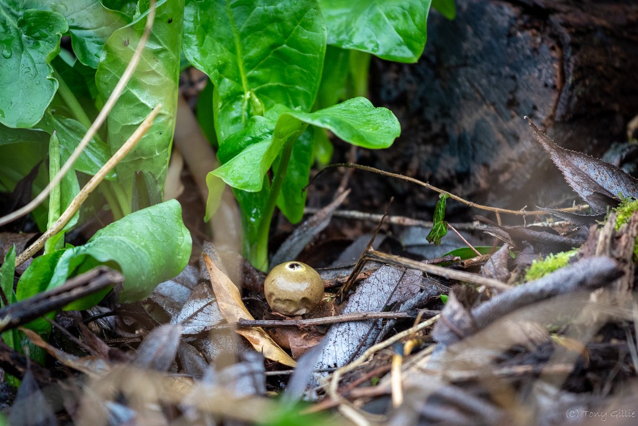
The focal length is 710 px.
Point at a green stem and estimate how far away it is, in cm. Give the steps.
Position in the image: (270, 206)
Edge pixels: (255, 267), (303, 125)
Size in pixels = √((303 - 255)² + (267 - 125)²) = 150 px
Physical size ≈ 6.1 cm
Distance = focal length × physical size / size in pixels = 710 × 6.1 / 150 = 28.9 cm
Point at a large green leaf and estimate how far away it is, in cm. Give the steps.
Position in the image: (289, 130)
Edge pixels: (207, 182), (390, 113)
Size in pixels = √((390 - 207)² + (182 - 113)²) = 196 px
Physical size ≈ 6.7 cm
Distance = focal length × physical size / size in pixels = 710 × 6.7 / 196 = 24.3 cm
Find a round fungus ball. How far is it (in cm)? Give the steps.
Position in the image: (293, 288)
Edge pixels: (264, 288), (322, 288)
Size in pixels = 322 - 264 = 58 px
Physical size ≈ 2.0 cm
Distance = focal length × physical size / size in pixels = 710 × 2.0 / 58 = 24.5 cm
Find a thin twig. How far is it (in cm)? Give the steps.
Position in the image: (440, 191)
Edge pixels: (325, 166), (576, 210)
Size in pixels = √((576 - 325)² + (210 - 166)²) = 255 px
Physical size ≈ 9.5 cm
Distance = focal length × physical size / size in pixels = 710 × 9.5 / 255 = 26.5 cm
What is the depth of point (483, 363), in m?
0.18
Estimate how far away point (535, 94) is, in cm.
31.3
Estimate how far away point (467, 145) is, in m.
0.33
